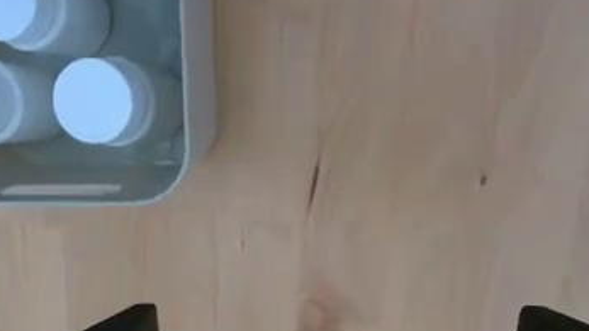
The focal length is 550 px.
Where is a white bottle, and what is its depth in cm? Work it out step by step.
Position in the image: (117, 102)
Opposite edges: (118, 58), (118, 145)
Size in pixels = 145 - 58 = 87 px
Actual size ≈ 3.6 cm
Distance = focal length · actual size / size in pixels = 550 · 3.6 / 87 = 22.8 cm
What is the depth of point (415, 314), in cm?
30.8
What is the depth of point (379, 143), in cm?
29.1
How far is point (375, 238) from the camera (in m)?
0.30
